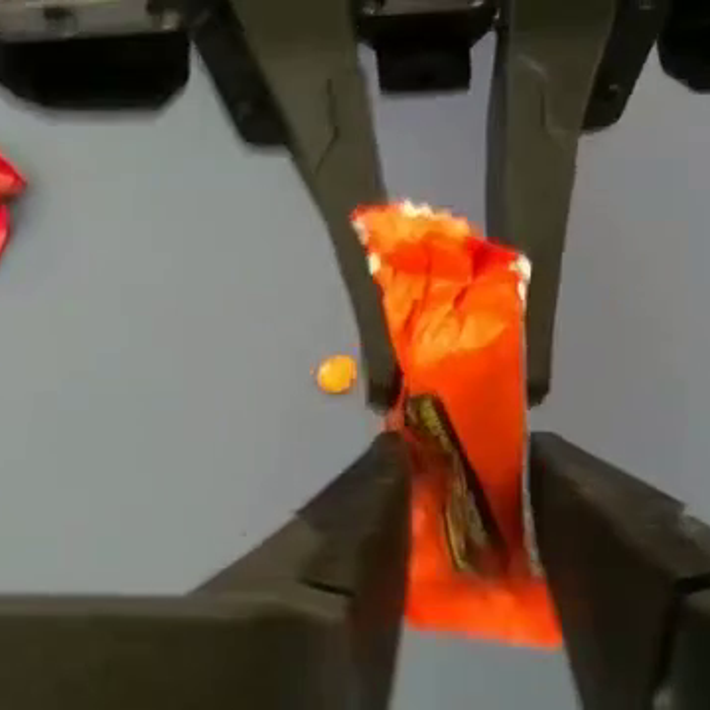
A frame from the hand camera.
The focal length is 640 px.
In the end effector's frame, what displacement reaches the orange-red candy wrapper located at (450, 277) in cm? Leave out the unit. Count left and down and forward as positive.
Answer:
0.4, -3.4, -0.2
